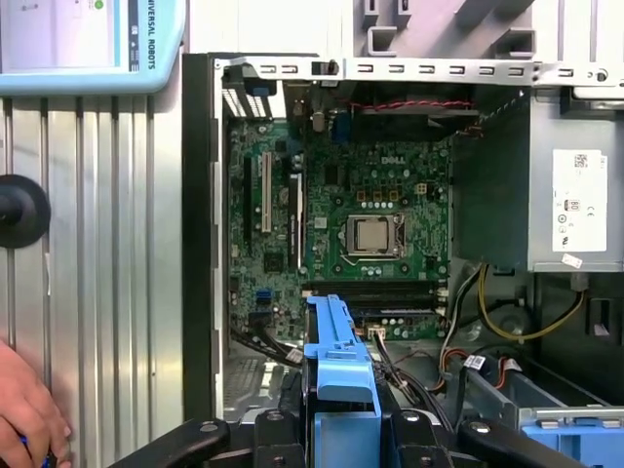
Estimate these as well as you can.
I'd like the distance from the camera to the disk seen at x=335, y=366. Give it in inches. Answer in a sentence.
The depth of the disk seen at x=335, y=366 is 5.2 in.
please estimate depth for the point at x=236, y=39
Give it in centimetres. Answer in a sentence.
The point at x=236, y=39 appears at a camera distance of 43.4 cm.
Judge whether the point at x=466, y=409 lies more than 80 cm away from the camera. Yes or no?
no
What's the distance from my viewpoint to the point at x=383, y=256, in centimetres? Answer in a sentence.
Measured from the camera, the point at x=383, y=256 is 42.9 cm away.
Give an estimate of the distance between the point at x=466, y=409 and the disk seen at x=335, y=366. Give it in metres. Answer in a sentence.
The straight-line distance between the point at x=466, y=409 and the disk seen at x=335, y=366 is 0.315 m.
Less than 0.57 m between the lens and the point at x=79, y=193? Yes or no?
yes
